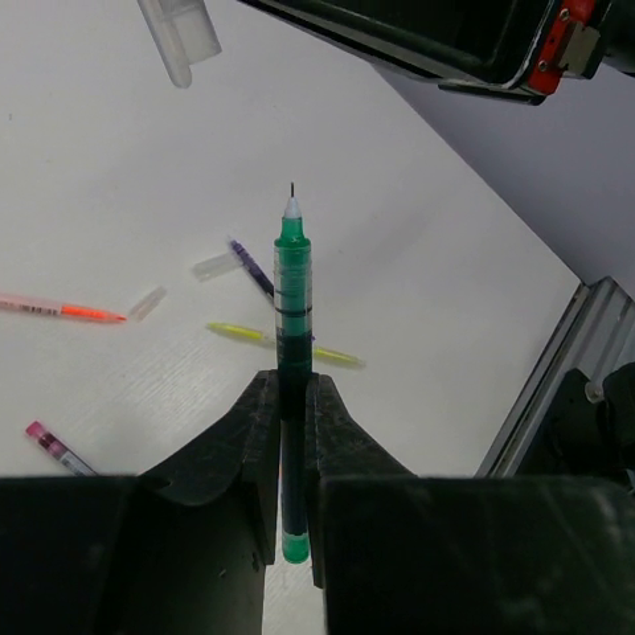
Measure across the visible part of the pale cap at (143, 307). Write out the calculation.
Real size ≈ 3.7 cm
Edges: (132, 319), (164, 287)
Size in pixels = √((164 - 132)² + (319 - 287)²) = 45 px
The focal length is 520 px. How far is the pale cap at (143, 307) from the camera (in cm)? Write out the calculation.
Depth = focal length · real size / size in pixels = 520 · 3.7 / 45 = 42.8 cm
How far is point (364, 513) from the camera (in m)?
0.032
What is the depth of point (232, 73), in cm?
56.8
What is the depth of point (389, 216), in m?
0.579
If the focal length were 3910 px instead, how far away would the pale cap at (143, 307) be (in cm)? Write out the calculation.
Depth = focal length · real size / size in pixels = 3910 · 3.7 / 45 = 321.5 cm
